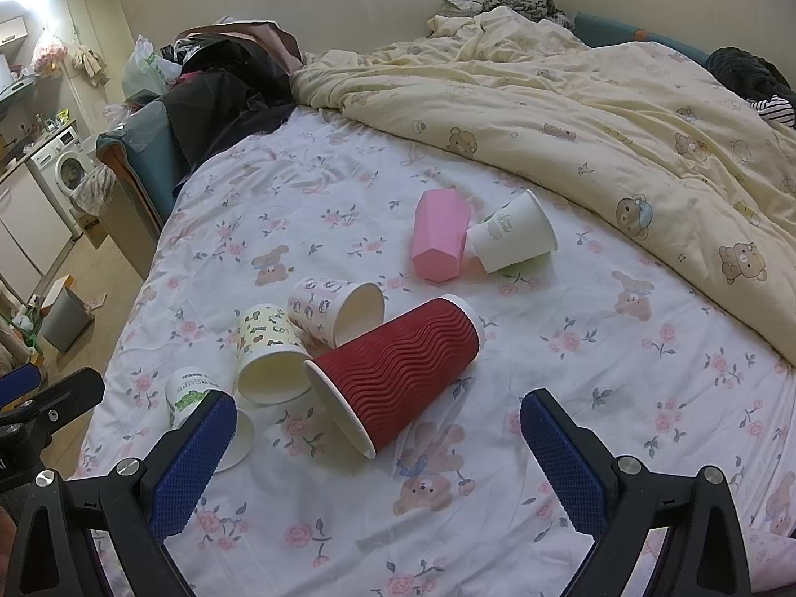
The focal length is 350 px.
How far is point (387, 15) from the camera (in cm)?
120.0
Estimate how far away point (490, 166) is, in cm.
48.7
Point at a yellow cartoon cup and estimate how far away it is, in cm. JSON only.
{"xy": [271, 358], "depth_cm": 26.0}
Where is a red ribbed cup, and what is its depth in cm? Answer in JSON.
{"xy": [374, 383], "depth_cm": 22.2}
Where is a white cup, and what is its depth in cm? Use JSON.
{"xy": [518, 230], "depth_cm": 31.9}
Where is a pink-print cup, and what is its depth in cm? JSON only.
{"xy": [334, 312], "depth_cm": 28.1}
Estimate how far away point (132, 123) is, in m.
0.465
